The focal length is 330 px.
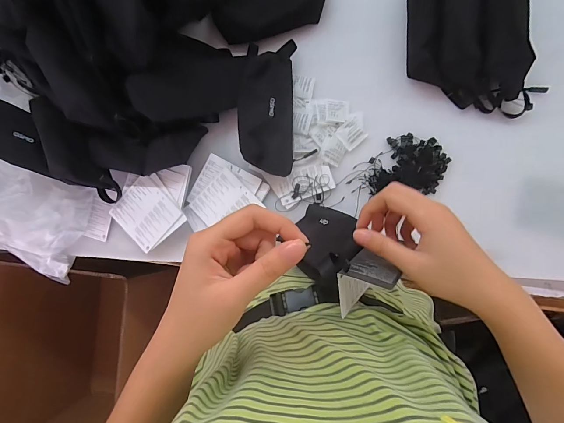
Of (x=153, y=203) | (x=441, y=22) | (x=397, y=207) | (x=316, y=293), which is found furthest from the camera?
(x=153, y=203)

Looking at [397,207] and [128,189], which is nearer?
[397,207]

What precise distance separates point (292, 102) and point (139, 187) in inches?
11.30

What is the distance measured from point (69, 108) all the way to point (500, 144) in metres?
0.620

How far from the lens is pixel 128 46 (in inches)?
18.46

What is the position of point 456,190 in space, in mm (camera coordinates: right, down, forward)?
(260, -32, 487)

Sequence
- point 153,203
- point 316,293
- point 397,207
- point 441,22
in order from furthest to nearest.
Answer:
point 153,203, point 441,22, point 316,293, point 397,207

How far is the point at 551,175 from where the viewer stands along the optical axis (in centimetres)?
46.1

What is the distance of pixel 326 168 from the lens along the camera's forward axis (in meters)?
0.520

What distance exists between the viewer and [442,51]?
47.1cm

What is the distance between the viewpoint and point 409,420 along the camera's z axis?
18.7 cm

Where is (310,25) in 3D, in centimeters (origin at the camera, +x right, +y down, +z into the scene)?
(4.7, -30.7, 53.9)

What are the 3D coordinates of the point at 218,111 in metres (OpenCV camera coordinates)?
(-0.105, -0.165, 0.538)

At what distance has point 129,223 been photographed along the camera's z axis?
54.0 centimetres

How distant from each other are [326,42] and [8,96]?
0.545m

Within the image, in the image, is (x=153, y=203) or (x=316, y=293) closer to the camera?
(x=316, y=293)

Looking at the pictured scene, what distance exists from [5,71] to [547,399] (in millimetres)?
819

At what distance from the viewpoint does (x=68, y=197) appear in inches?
21.41

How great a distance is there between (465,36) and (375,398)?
47.9cm

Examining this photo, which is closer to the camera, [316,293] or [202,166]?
[316,293]

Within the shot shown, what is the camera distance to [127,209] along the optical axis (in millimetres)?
543

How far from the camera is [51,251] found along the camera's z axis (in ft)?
1.810

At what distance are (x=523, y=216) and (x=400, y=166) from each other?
0.611ft
